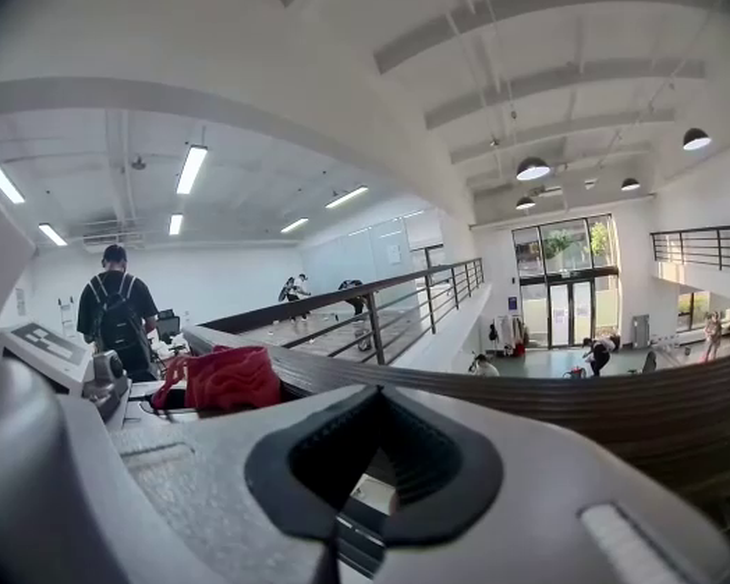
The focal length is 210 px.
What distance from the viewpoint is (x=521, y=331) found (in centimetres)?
575.5

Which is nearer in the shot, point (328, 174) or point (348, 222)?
point (328, 174)

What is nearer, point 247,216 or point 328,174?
point 328,174

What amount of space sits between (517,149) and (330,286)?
6.17 metres

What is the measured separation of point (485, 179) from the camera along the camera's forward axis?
16.188 ft

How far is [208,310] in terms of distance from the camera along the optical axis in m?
5.13

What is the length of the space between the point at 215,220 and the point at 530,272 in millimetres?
9573

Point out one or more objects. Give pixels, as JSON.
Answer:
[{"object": "handrail", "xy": [651, 407]}, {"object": "cloth", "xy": [229, 377]}]

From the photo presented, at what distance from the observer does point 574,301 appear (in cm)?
498.2

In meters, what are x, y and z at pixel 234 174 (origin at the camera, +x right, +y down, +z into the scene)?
(-2.664, -2.326, 3.569)

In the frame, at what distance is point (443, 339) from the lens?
8.430 ft

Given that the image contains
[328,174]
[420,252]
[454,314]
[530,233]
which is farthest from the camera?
[420,252]

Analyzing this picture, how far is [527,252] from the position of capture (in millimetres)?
5660

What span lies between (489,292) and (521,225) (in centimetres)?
244.2

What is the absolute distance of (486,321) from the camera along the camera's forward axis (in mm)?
6540

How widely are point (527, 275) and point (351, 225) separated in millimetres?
5839

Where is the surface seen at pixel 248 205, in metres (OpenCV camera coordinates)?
(-3.146, -2.283, 5.046)

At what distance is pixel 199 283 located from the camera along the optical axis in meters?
4.97
